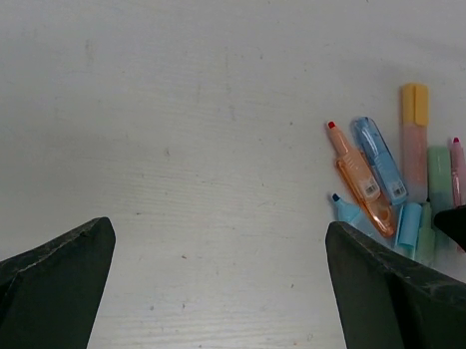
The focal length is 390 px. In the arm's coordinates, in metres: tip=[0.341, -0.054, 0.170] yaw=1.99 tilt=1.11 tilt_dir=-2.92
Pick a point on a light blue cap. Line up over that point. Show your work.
Light blue cap: pixel (409, 223)
Where the gripper would land: (151, 244)
Gap right in the picture ≈ 0.225 m
Gap up in the picture ≈ 0.020 m
Picture right, in the arm's axes = (cos(yaw), sin(yaw)) = (cos(1.99), sin(1.99)) = (-0.407, 0.913)
Picture up, in the arm's axes = (-sin(yaw), cos(yaw)) = (-0.913, -0.407)
Move = gap right × picture right + gap up × picture up = 0.225 × (-0.407, 0.913) + 0.020 × (-0.913, -0.407) = (-0.110, 0.197) m
Goal = tip + move = (0.341, -0.054) + (-0.110, 0.197) = (0.231, 0.143) m
Length of the move = √((-0.110)² + 0.197²) = 0.226 m
Lined up before moving (within 0.02 m)? 0.226 ≥ 0.02, so no
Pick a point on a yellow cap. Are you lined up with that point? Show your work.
Yellow cap: pixel (413, 92)
Where the gripper would land: (151, 244)
Gap right in the picture ≈ 0.243 m
Gap up in the picture ≈ 0.149 m
Picture right, in the arm's axes = (cos(yaw), sin(yaw)) = (cos(1.99), sin(1.99)) = (-0.407, 0.913)
Picture up, in the arm's axes = (-sin(yaw), cos(yaw)) = (-0.913, -0.407)
Move = gap right × picture right + gap up × picture up = 0.243 × (-0.407, 0.913) + 0.149 × (-0.913, -0.407) = (-0.235, 0.161) m
Goal = tip + move = (0.341, -0.054) + (-0.235, 0.161) = (0.106, 0.107) m
Length of the move = √((-0.235)² + 0.161²) = 0.285 m
Lined up (within 0.02 m)? 0.285 ≥ 0.02, so no
